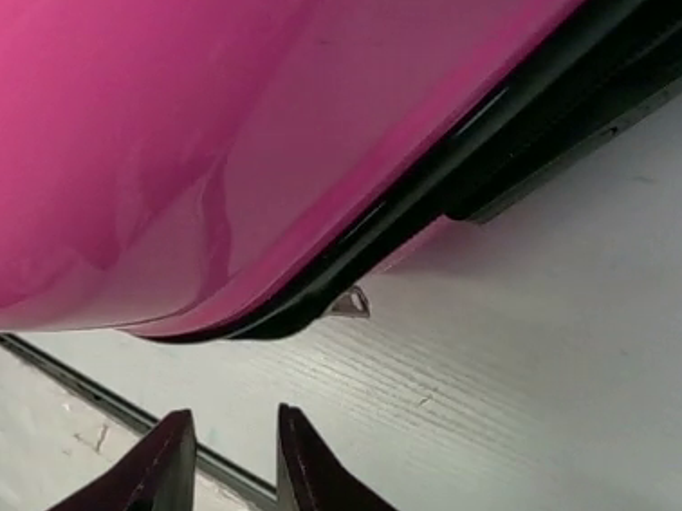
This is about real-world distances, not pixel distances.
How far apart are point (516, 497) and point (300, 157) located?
0.20 meters

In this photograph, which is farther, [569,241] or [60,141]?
[569,241]

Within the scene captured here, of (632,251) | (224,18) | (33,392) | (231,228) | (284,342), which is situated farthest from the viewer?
(33,392)

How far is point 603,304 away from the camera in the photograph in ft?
0.86

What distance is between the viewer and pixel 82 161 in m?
0.10

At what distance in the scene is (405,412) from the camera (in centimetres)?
29.3

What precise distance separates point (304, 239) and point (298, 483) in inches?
2.02

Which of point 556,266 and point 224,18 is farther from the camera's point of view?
point 556,266

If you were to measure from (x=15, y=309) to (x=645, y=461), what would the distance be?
0.22m

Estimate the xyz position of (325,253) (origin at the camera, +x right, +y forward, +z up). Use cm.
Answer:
(-0.3, 14.6, 0.0)

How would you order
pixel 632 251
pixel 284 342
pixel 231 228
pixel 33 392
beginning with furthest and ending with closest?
pixel 33 392, pixel 284 342, pixel 632 251, pixel 231 228

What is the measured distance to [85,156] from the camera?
10.2cm

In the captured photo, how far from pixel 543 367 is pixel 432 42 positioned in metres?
0.18

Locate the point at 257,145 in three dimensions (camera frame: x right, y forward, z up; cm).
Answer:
(-1.3, 11.1, 1.7)

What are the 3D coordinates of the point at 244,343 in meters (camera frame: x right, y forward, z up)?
(-0.046, 0.331, -0.042)

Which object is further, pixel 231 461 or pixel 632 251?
pixel 231 461

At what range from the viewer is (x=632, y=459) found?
25.4 cm

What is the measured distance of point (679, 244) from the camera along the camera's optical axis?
0.25 meters

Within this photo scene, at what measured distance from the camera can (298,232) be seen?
0.444ft

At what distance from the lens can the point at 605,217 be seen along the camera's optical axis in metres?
0.26

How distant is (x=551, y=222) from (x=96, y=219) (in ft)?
0.65

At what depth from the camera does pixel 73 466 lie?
0.38m
